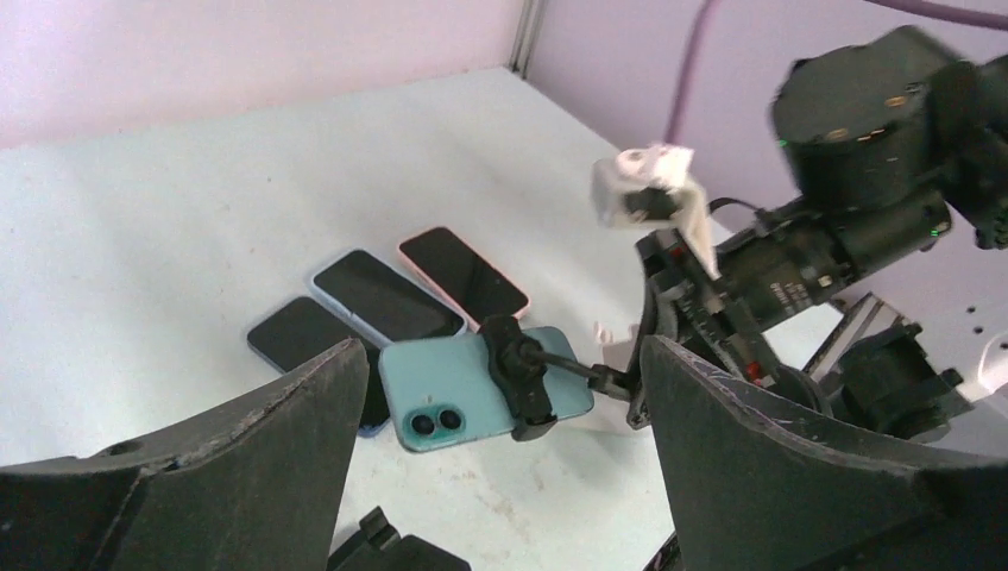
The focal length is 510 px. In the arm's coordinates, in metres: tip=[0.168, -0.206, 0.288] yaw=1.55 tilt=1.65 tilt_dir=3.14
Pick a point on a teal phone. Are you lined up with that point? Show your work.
Teal phone: at (449, 411)
Going straight down, the gripper lands at: (423, 551)
Gap right in the image ≈ 0.006 m
Gap up in the image ≈ 0.072 m
Image right, in the arm's axes = (cos(yaw), sin(yaw)) = (cos(1.55), sin(1.55)) = (0.021, 1.000)
Image up, in the arm's axes = (-sin(yaw), cos(yaw)) = (-1.000, 0.021)
Move = gap right · image right + gap up · image up = 0.006 · (0.021, 1.000) + 0.072 · (-1.000, 0.021) = (-0.072, 0.008) m
Target = tip + move = (0.168, -0.206) + (-0.072, 0.008) = (0.096, -0.198) m
Length of the move = √((-0.072)² + 0.008²) = 0.072 m
Lined up (within 0.02 m)? 0.072 ≥ 0.02, so no
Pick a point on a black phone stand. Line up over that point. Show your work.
Black phone stand: at (376, 550)
Going straight down, the gripper lands at: (423, 551)
Gap right in the image ≈ -0.026 m
Gap up in the image ≈ 0.007 m
Image right, in the arm's axes = (cos(yaw), sin(yaw)) = (cos(1.55), sin(1.55)) = (0.021, 1.000)
Image up, in the arm's axes = (-sin(yaw), cos(yaw)) = (-1.000, 0.021)
Move = gap right · image right + gap up · image up = -0.026 · (0.021, 1.000) + 0.007 · (-1.000, 0.021) = (-0.008, -0.026) m
Target = tip + move = (0.168, -0.206) + (-0.008, -0.026) = (0.160, -0.232) m
Length of the move = √((-0.008)² + (-0.026)²) = 0.027 m
Lined up before the move (within 0.02 m)? 0.027 ≥ 0.02, so no
